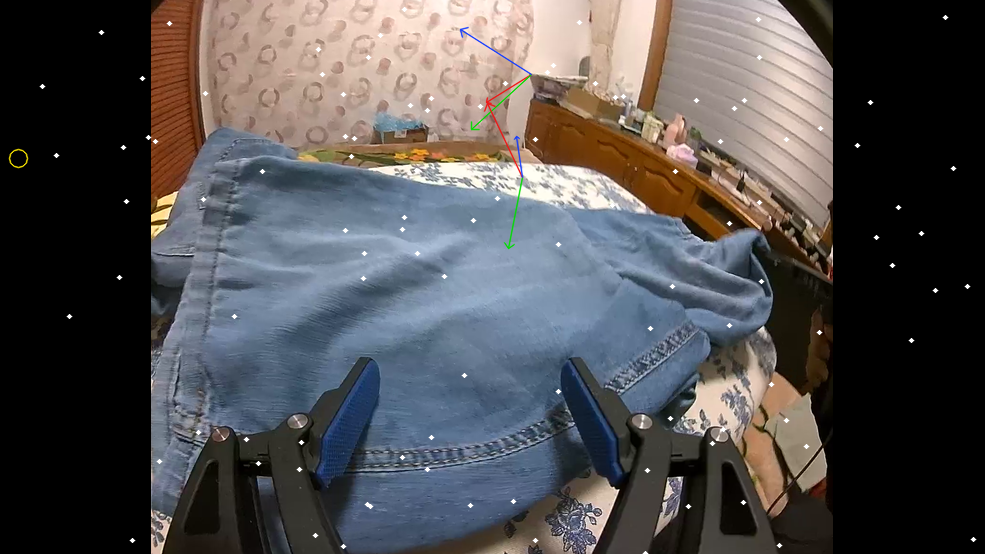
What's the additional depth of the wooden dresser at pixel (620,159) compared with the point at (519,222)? About 129 centimeters.
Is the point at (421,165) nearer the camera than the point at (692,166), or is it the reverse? The point at (421,165).
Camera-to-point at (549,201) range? About 41 centimeters.
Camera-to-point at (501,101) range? About 209 centimeters.
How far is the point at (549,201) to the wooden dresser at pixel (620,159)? About 144 centimeters.
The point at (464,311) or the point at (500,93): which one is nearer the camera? The point at (464,311).
